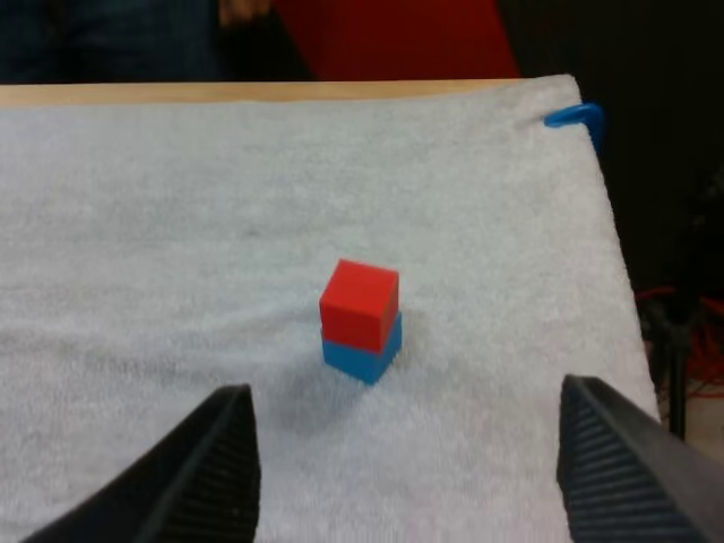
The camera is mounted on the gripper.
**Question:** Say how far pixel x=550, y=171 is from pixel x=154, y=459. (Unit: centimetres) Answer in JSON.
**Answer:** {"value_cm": 57}

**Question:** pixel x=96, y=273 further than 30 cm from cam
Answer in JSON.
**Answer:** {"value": true}

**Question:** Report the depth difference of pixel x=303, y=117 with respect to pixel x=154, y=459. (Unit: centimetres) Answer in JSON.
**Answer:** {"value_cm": 59}

